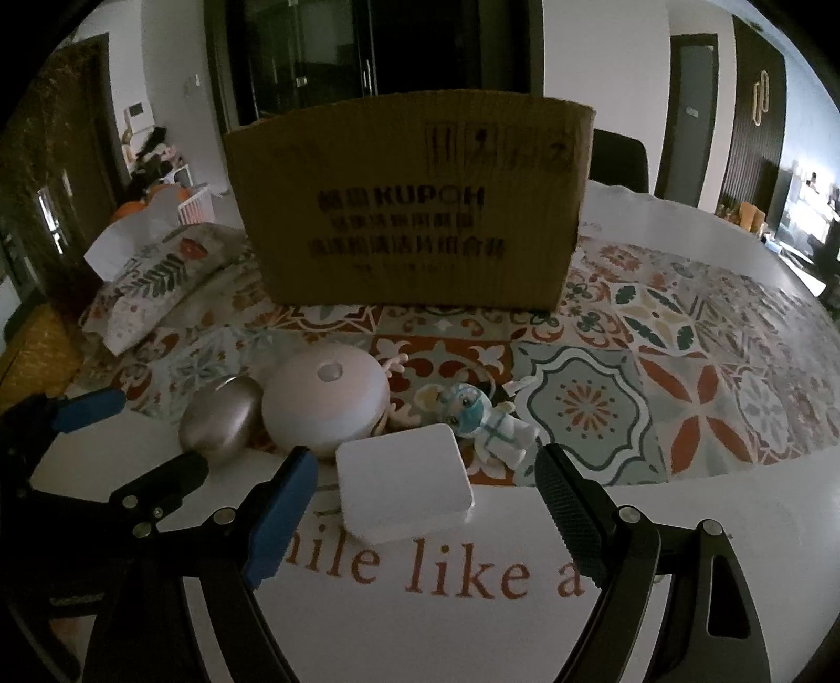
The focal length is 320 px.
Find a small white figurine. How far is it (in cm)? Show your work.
Pixel: (500, 435)
Opposite edges: (448, 387), (524, 456)
Apparent size = √((524 - 448)² + (456 - 387)²) = 103 px
Actual size ≈ 4.8 cm
Depth = focal length · actual size / apparent size = 320 · 4.8 / 103 = 14.9 cm
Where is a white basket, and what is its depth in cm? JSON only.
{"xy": [197, 209], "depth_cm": 39.3}
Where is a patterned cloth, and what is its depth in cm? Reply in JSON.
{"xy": [669, 366], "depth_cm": 18.4}
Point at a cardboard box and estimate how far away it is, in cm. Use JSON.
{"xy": [447, 197], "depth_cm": 16.9}
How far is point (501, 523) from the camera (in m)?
0.13
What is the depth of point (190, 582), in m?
0.10
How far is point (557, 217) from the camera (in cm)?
16.6
